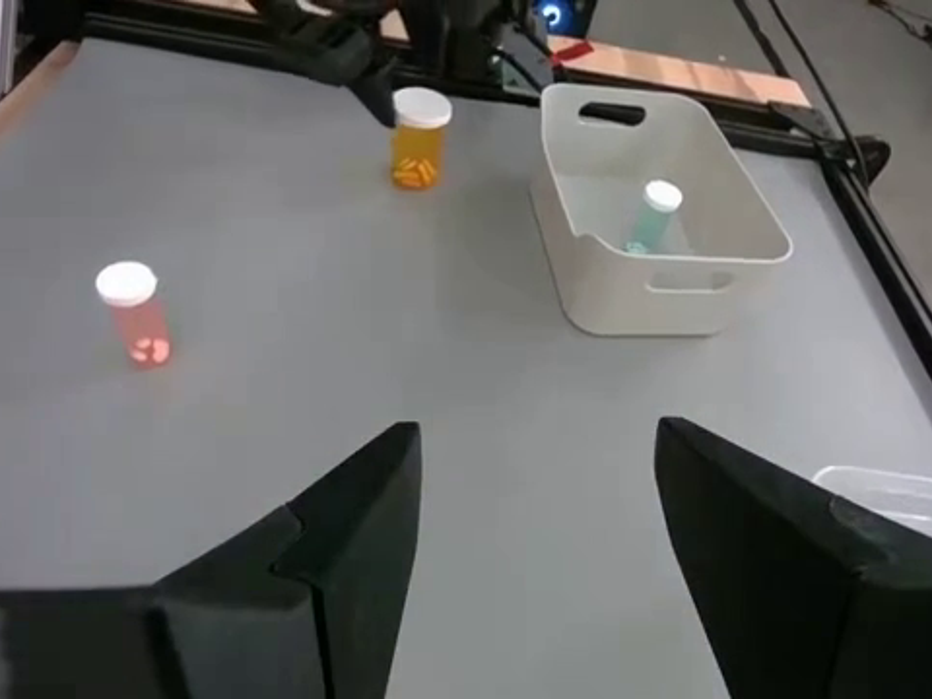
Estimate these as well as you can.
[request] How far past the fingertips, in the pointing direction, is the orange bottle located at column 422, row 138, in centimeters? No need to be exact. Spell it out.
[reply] Forty centimetres
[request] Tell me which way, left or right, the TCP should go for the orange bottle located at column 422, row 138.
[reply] Left
